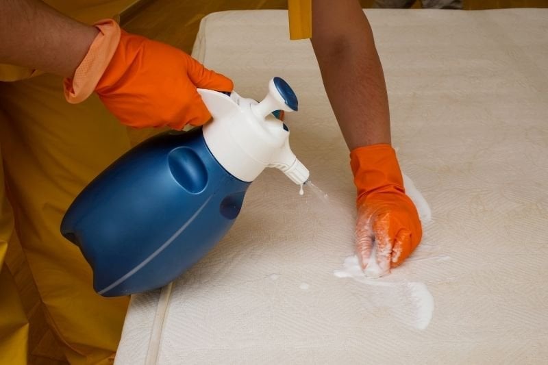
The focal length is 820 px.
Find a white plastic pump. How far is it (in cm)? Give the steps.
Position in the image: (253, 132)
Edges: (198, 90), (305, 181)
Size in pixels = √((305 − 198)² + (181 − 90)²) = 140 px
True size ≈ 15.2 cm
Depth = focal length × true size ÷ size in pixels = 820 × 15.2 ÷ 140 = 89.0 cm
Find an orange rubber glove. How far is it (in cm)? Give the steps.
Position in the image: (144, 81)
Edges: (81, 63), (231, 90)
Size in pixels = √((231 − 81)² + (90 − 63)²) = 152 px
True size ≈ 17.0 cm
Depth = focal length × true size ÷ size in pixels = 820 × 17.0 ÷ 152 = 91.7 cm
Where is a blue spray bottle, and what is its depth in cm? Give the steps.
Position in the image: (178, 192)
Edges: (90, 264), (295, 98)
Size in pixels = √((295 − 90)² + (264 − 98)²) = 264 px
True size ≈ 28.7 cm
Depth = focal length × true size ÷ size in pixels = 820 × 28.7 ÷ 264 = 89.1 cm
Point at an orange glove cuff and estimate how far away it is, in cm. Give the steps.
Position in the image: (93, 62)
Edges: (70, 103), (115, 22)
Size in pixels = √((115 − 70)² + (103 − 22)²) = 93 px
True size ≈ 10.1 cm
Depth = focal length × true size ÷ size in pixels = 820 × 10.1 ÷ 93 = 89.1 cm
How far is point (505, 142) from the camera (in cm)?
126.6
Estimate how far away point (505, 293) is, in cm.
97.4
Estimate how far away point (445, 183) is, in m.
1.171
